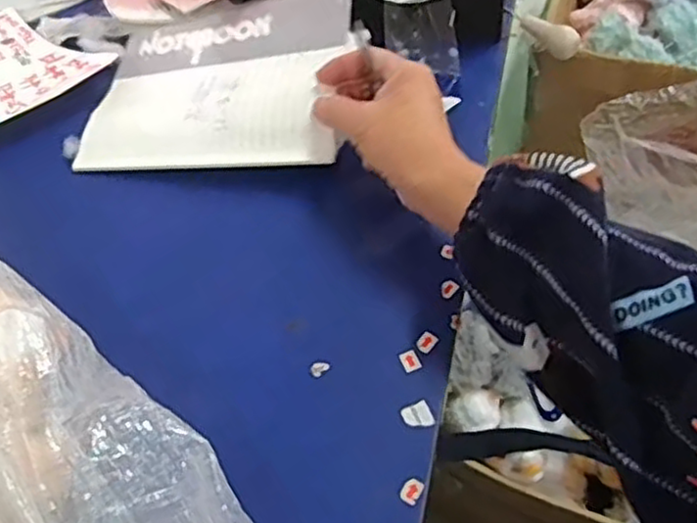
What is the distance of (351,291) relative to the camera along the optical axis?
0.429 meters

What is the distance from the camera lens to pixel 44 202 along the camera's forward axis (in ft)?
1.627

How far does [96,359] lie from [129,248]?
4.15 inches

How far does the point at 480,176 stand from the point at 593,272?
82mm

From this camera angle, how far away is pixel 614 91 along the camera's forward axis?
36.61 inches

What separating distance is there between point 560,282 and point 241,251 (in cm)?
20.5

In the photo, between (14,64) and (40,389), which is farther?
(14,64)

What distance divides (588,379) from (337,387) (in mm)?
138

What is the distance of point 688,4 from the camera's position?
3.594ft

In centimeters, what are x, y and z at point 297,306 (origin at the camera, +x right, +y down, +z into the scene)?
(-3.1, 2.7, 42.8)

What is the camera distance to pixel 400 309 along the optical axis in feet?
1.382

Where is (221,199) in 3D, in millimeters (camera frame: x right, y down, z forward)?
(-85, -42, 470)

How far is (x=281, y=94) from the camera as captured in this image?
18.97 inches

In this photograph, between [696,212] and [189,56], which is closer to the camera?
[189,56]

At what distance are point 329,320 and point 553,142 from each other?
2.359ft

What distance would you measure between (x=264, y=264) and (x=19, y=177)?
0.211 m

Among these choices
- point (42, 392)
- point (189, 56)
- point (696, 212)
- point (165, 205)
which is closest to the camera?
point (42, 392)

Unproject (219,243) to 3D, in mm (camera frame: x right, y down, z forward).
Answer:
(-83, -12, 454)

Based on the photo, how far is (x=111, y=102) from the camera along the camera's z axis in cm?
52.4

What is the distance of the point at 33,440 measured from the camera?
1.051 feet

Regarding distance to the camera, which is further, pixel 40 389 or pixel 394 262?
pixel 394 262

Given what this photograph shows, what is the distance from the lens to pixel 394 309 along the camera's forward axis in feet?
1.381

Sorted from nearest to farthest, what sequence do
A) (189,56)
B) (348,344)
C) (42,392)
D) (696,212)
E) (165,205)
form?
(42,392)
(348,344)
(165,205)
(189,56)
(696,212)
